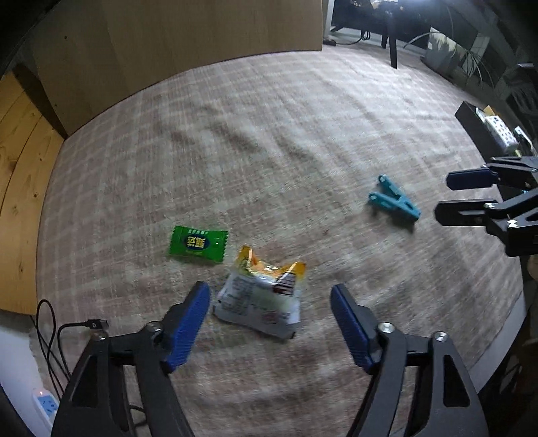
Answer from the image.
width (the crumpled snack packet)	5.3 centimeters
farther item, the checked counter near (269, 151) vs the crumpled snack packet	the checked counter
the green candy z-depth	15.5 centimeters
